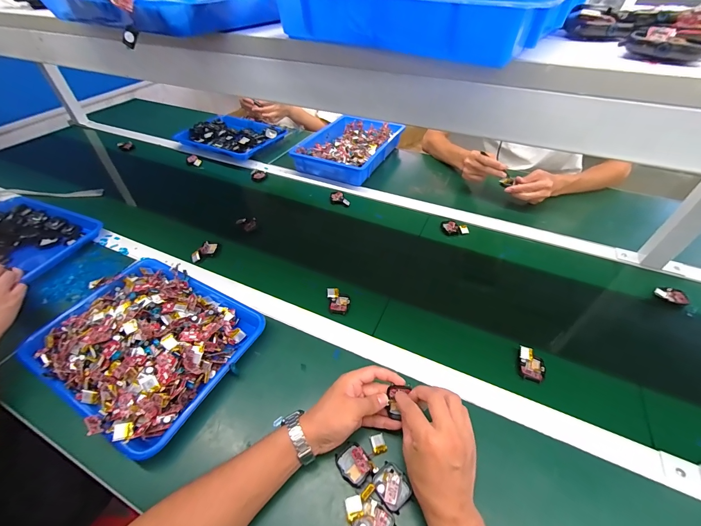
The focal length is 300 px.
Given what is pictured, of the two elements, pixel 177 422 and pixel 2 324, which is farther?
pixel 2 324

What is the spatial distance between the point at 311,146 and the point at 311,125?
0.855ft

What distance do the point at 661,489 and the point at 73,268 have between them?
3.376 feet

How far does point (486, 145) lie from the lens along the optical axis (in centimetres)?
98.3

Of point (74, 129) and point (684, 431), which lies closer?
point (684, 431)

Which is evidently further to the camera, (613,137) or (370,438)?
(370,438)

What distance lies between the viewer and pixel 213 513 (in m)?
0.315

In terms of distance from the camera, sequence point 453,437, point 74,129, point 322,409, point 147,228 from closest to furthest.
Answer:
1. point 453,437
2. point 322,409
3. point 74,129
4. point 147,228

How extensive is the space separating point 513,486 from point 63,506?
0.717m

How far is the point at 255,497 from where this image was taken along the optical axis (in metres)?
0.341

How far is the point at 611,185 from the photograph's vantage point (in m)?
0.802

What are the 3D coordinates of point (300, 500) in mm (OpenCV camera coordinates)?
(-61, 287, 368)

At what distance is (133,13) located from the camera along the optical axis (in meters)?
0.234

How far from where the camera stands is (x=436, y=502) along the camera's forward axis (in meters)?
0.312

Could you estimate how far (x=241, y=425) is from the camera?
43.3cm

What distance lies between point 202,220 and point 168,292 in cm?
137.0

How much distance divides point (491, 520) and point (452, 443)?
144mm

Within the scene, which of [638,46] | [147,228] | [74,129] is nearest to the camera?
[638,46]

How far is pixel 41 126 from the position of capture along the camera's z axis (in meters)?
1.530

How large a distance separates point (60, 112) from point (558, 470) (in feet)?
7.529

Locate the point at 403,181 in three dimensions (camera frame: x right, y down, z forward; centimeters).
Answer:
(15.7, -23.9, 89.5)

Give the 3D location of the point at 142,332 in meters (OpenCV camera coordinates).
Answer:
(-0.316, 0.105, 0.462)

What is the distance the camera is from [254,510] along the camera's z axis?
0.344 m
